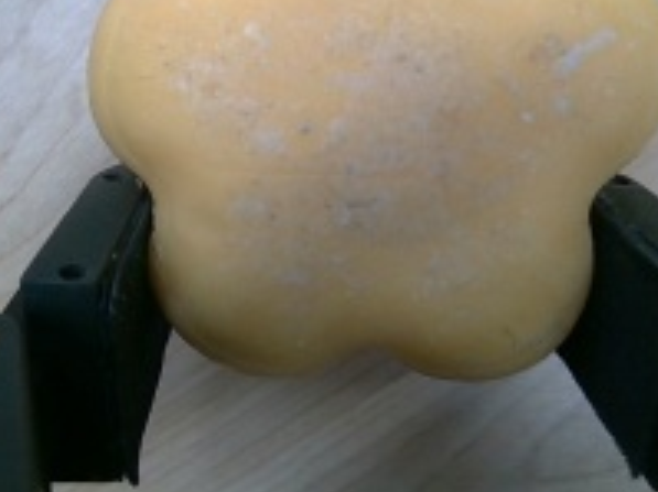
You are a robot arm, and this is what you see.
Q: Estimate the camera's range to the surface at (633, 404). In centimeters, please. Return JSON.
A: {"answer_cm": 7.6}
Q: How far does the surface at (180, 166) lie from the point of view of this shot (centimeters)? Return JSON.
A: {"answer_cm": 6.6}
Q: I want to know how far the surface at (527, 414) is from the camera. In centimeters, please. Return JSON.
A: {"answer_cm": 13.0}
Q: What's the additional depth of the surface at (434, 434) compared with the surface at (104, 391) (centimeters)? Return JSON.
A: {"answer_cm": 6.1}
